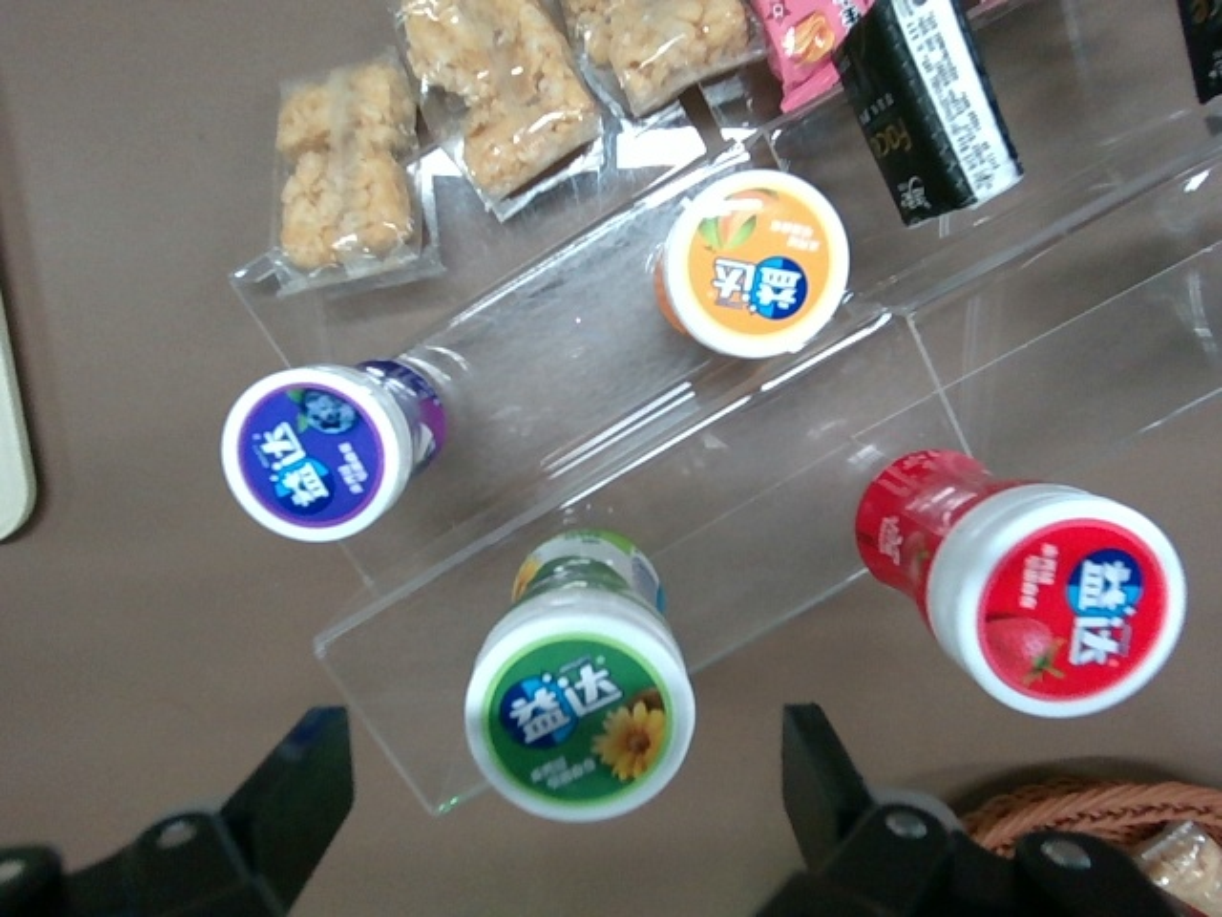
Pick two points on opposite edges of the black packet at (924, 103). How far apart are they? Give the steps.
Real span ≈ 4.6 cm
Opposite edges: (862, 127), (987, 80)
Span in the image = √((987 − 862)² + (127 − 80)²) = 134 px
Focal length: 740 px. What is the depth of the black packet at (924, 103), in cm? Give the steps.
Depth = focal length × real span ÷ span in the image = 740 × 4.6 ÷ 134 = 25.4 cm
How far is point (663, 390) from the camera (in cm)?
38.9
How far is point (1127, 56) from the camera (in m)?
0.36
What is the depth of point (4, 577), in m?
0.41
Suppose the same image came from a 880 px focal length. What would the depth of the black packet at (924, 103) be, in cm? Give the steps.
Depth = focal length × real span ÷ span in the image = 880 × 4.6 ÷ 134 = 30.2 cm
